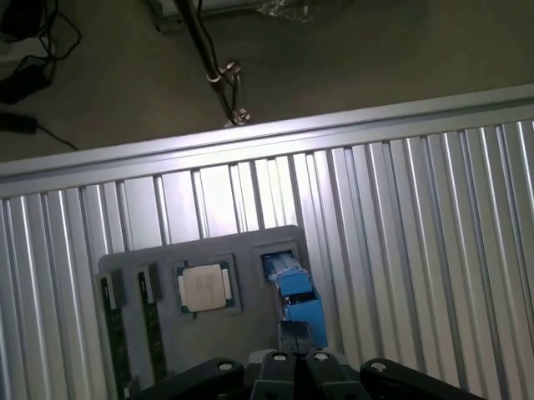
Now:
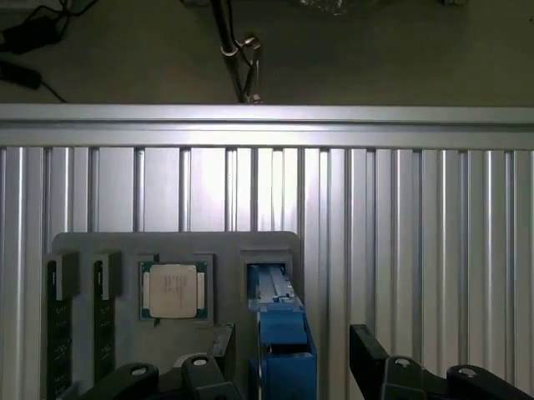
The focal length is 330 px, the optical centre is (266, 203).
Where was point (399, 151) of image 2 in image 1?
[370, 144]
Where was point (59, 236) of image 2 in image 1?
[102, 258]
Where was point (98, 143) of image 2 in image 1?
[122, 177]
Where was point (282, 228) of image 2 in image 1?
[285, 223]
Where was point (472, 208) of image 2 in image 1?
[438, 182]
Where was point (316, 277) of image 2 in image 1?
[319, 259]
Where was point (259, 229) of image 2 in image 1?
[266, 227]
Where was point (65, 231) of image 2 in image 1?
[106, 253]
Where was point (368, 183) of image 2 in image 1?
[349, 175]
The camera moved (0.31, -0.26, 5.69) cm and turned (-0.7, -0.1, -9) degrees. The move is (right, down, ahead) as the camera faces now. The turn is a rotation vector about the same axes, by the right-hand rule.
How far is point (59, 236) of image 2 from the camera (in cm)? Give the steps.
In image 1: (102, 258)
Lens distortion: small
With the camera's turn undone = (102, 258) rotated by (0.7, 0.1, 9) degrees = (97, 228)
Shift in x = 97 - 59 = 38 px
Pixels from centre = 97 - 266 = -169 px
Depth = (focal length · move right - pixels from centre · move ahead) / shift = (330 · 0.31 - (-169) · 5.69) / 38 = (102.3 - (-961.61)) / 38 = 1063.91 / 38 = 28.0 cm
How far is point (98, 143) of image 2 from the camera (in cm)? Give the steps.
In image 1: (122, 177)
Lens distortion: small
With the camera's turn undone = (122, 177) rotated by (0.7, 0.1, 9) degrees = (129, 151)
Shift in x = 129 - 98 = 31 px
Pixels from centre = 129 - 266 = -137 px
Depth = (focal length · move right - pixels from centre · move ahead) / shift = (330 · 0.31 - (-137) · 5.69) / 31 = (102.3 - (-779.53)) / 31 = 881.83 / 31 = 28.4 cm
